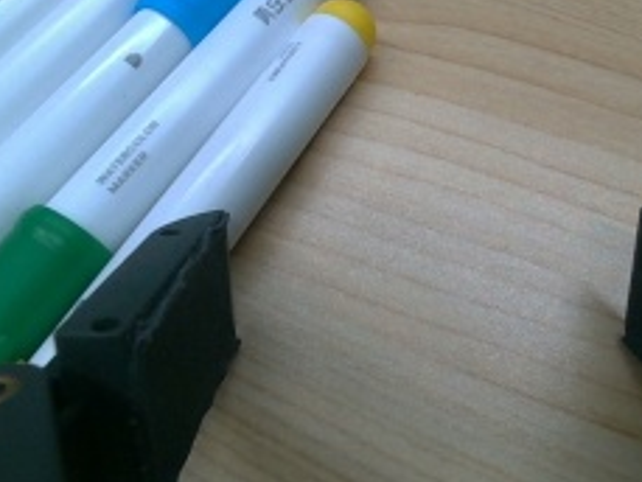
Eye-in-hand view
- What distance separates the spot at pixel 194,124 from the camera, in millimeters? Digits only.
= 113
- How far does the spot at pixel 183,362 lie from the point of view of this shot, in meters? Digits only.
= 0.073
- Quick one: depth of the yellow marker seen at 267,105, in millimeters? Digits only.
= 113
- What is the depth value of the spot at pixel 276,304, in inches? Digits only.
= 4.3
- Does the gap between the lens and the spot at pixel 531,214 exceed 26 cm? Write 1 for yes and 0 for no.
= 0
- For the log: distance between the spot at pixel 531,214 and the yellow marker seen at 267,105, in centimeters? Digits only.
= 5.4
